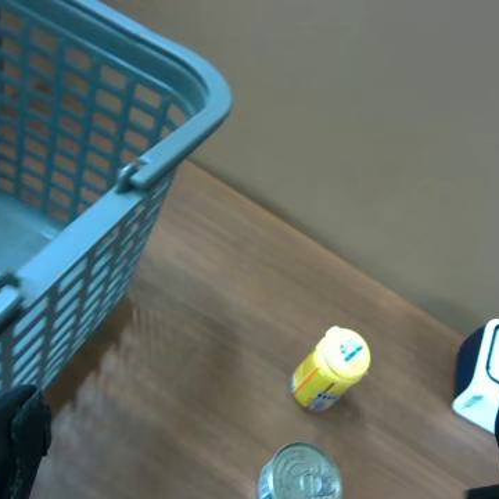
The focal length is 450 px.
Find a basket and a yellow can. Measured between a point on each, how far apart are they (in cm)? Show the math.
Basket: pixel (25, 111), depth ≈ 43.9 cm
Yellow can: pixel (333, 368), depth ≈ 45.1 cm
Difference in the image plane ≈ 39.7 cm
Depth difference = 45.1 - 43.9 = 1.2 cm
Distance = √(difference in the image plane² + depth difference²) = √(39.7² + 1.2²) = 39.7 cm
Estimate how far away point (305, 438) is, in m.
0.49
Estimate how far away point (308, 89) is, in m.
0.61
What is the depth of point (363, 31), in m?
0.54
